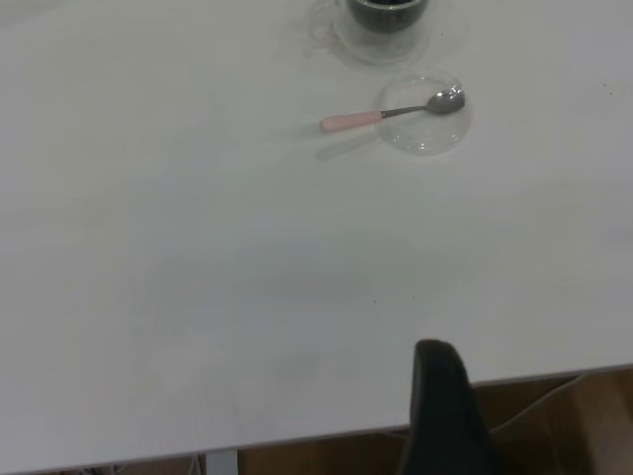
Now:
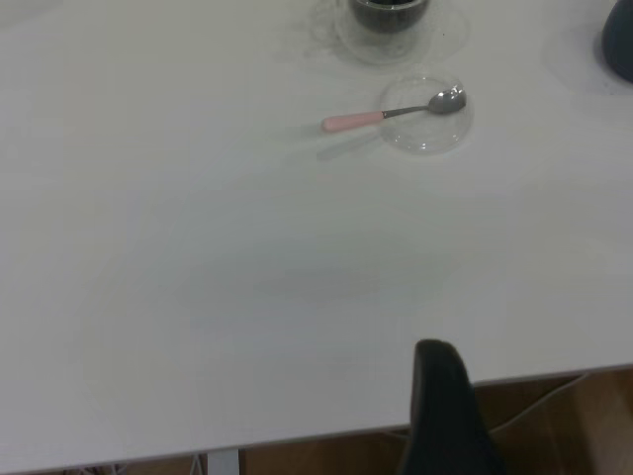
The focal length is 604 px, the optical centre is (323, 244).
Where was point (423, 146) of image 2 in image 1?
[422, 146]
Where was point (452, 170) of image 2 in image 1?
[451, 170]
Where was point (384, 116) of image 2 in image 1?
[382, 116]
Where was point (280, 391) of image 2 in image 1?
[279, 392]
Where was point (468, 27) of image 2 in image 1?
[467, 26]
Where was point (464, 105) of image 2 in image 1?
[463, 105]
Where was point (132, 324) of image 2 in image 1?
[130, 324]
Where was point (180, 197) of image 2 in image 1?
[178, 197]
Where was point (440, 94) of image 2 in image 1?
[439, 94]
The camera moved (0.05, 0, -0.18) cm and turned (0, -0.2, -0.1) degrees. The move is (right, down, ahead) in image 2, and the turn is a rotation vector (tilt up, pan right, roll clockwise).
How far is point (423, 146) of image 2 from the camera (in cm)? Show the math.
In image 1: (422, 146)
Lens distortion: small
Without the rotation = (422, 146) rotated by (0, 0.2, 0.1) degrees = (424, 146)
Parallax in x = 424 - 423 = 1 px, too small to triangulate
Depth by eye ~ 54.4 cm
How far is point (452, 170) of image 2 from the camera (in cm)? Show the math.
In image 1: (451, 170)
Lens distortion: small
Without the rotation = (451, 170) rotated by (0, 0.2, 0.1) degrees = (453, 170)
Parallax in x = 453 - 452 = 1 px, too small to triangulate
Depth by eye ~ 53.3 cm
